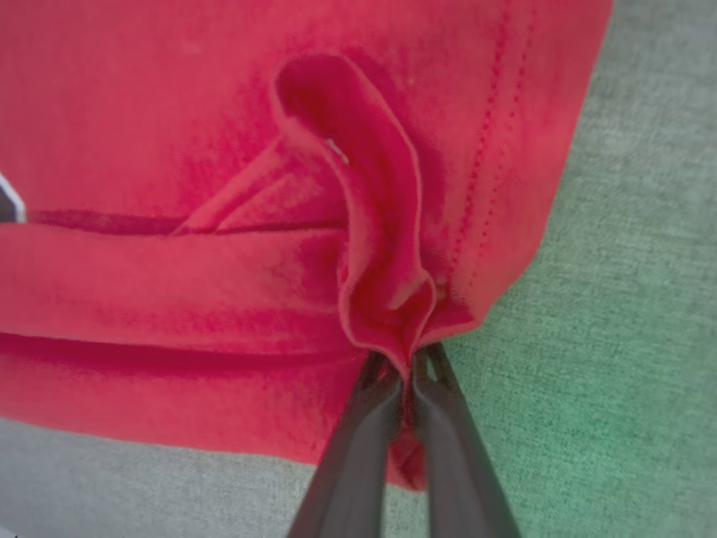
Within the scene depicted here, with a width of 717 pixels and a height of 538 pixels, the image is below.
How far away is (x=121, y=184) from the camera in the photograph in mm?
104

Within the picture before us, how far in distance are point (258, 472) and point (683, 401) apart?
119 millimetres

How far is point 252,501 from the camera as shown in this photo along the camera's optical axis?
124 millimetres

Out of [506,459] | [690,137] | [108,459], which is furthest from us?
[108,459]

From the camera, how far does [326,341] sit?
0.095m

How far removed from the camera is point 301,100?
0.082 meters

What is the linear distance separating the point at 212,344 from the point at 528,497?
94 millimetres

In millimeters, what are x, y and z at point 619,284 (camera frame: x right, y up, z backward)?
(57, -3, -74)

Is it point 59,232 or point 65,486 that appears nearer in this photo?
point 59,232

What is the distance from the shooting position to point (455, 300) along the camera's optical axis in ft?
0.270

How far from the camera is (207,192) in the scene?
0.317 ft

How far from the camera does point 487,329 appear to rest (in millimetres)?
85

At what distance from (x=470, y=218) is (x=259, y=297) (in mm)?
55

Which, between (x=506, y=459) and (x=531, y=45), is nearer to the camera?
(x=531, y=45)

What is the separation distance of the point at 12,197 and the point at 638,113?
0.539 ft

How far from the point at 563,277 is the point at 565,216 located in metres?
0.014

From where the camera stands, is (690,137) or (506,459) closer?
(690,137)

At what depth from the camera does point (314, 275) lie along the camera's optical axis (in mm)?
90

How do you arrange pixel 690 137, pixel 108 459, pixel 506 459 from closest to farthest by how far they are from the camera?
pixel 690 137
pixel 506 459
pixel 108 459

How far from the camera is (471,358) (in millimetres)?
88

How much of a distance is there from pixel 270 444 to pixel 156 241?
0.062m

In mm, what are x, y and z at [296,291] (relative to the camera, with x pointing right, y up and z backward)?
(-15, -5, -92)

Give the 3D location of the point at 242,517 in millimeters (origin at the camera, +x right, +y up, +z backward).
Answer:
(-39, -84, -128)
